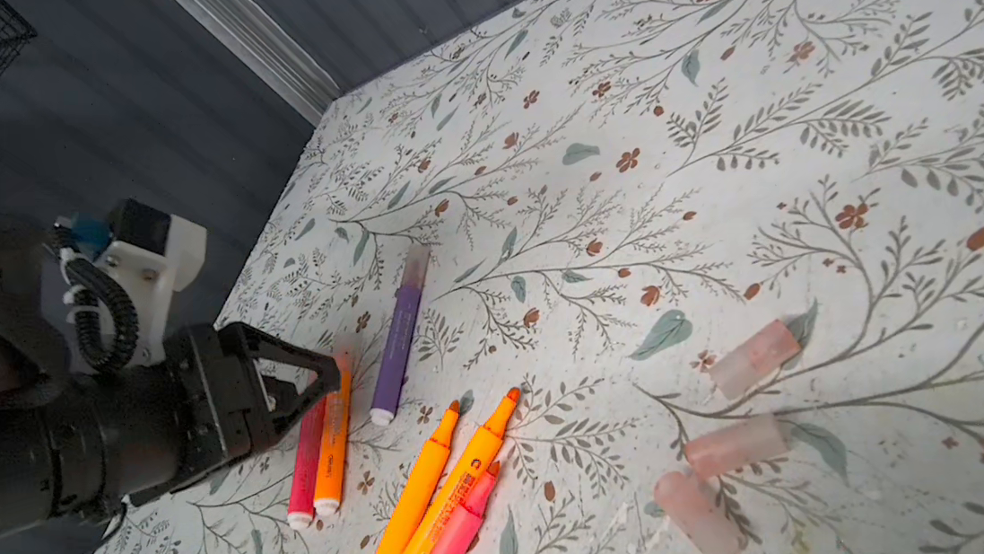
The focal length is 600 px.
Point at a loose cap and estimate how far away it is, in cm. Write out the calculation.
Pixel: (734, 444)
Edge pixels: (689, 466), (783, 429)
Size in pixels = sqrt((783 - 689)**2 + (466 - 429)**2) = 101 px
True size ~ 3.8 cm
Distance = focal length * true size / size in pixels = 600 * 3.8 / 101 = 22.6 cm
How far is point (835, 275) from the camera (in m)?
0.254
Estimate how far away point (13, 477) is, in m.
0.234
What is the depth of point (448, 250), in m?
0.445
